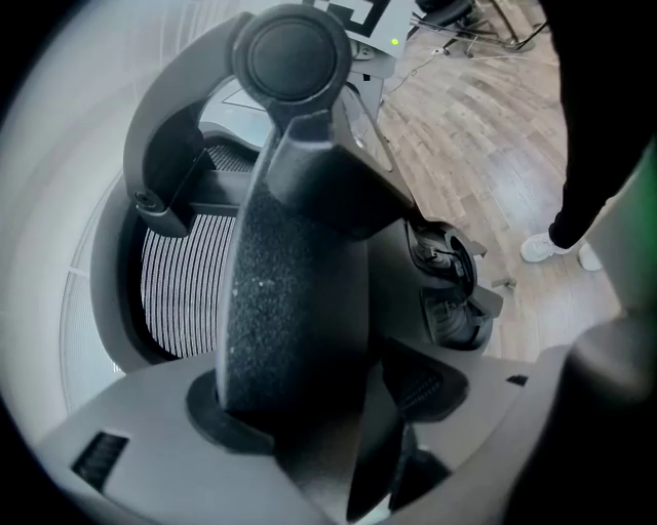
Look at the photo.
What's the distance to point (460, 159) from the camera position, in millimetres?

717 mm

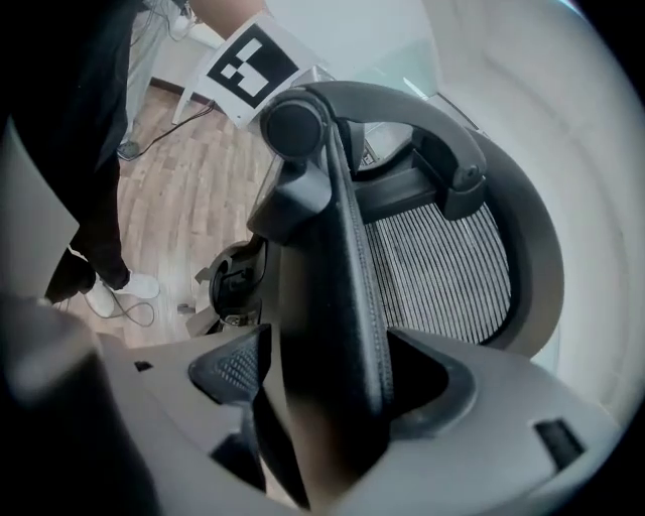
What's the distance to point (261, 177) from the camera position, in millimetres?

1386 mm

